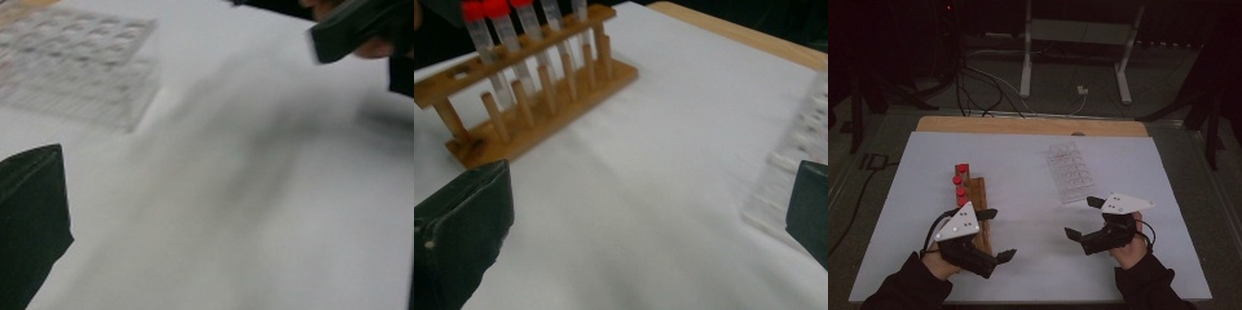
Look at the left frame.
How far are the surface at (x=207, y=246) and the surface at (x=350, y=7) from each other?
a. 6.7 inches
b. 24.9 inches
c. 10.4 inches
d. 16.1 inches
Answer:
a
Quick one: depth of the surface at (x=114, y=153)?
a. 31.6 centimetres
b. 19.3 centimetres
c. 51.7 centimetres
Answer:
a
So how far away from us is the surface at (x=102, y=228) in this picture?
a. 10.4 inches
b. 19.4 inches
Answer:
a
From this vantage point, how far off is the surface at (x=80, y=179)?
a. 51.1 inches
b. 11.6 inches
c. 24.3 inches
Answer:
b
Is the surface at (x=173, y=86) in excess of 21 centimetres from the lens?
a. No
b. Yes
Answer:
b
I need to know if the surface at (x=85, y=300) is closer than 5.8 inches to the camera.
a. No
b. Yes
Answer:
a
